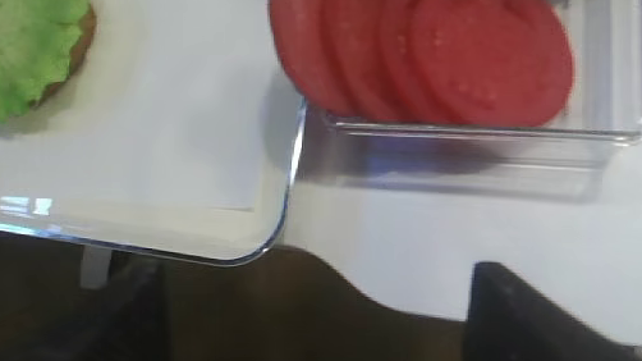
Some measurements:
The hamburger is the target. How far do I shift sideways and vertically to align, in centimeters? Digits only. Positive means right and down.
[-17.7, -1.5]
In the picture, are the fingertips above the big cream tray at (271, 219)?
Nope
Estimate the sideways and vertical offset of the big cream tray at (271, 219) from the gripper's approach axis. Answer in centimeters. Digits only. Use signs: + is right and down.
[-2.3, 6.7]
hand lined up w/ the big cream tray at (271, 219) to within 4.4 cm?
Nope
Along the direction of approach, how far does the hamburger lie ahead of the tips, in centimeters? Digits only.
26.9
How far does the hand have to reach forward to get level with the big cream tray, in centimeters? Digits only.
18.1
